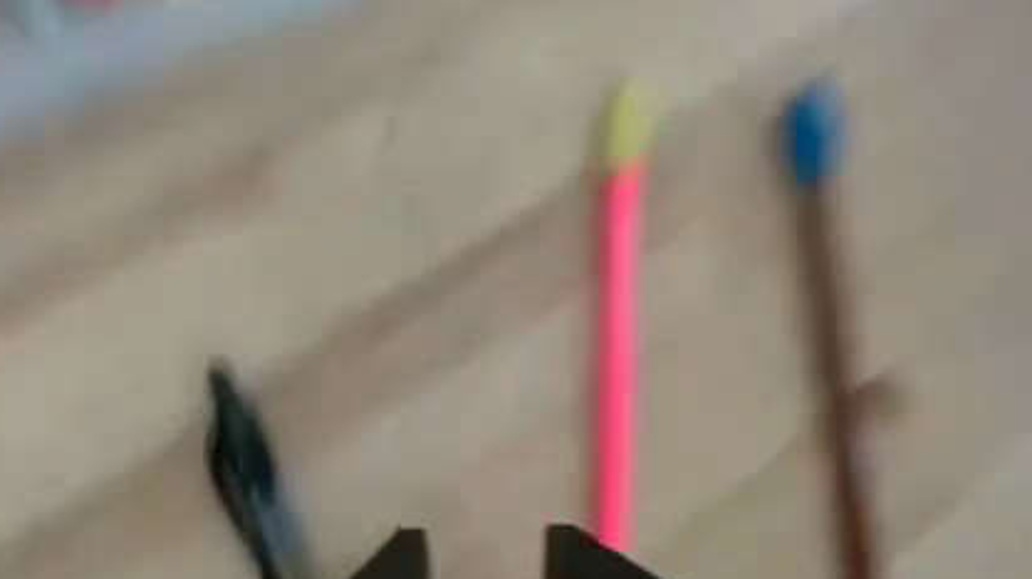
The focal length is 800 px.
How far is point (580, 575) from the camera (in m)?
0.089
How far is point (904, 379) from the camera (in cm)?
23.7
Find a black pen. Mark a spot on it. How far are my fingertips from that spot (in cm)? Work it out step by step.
Where the fingertips would meet: at (481, 551), depth ≈ 11.0 cm
Black pen: at (248, 483), depth ≈ 18.0 cm
Ahead = object depth - fingertip depth = 18.0 - 11.0 = 7.0 cm
Right of the fingertips ≈ -4.6 cm
Down from the fingertips ≈ -0.3 cm
Distance = √(ahead² + right² + down²) = √(7.0² + (-4.6)² + (-0.3)²) = 8.4 cm
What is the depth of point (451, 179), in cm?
20.1
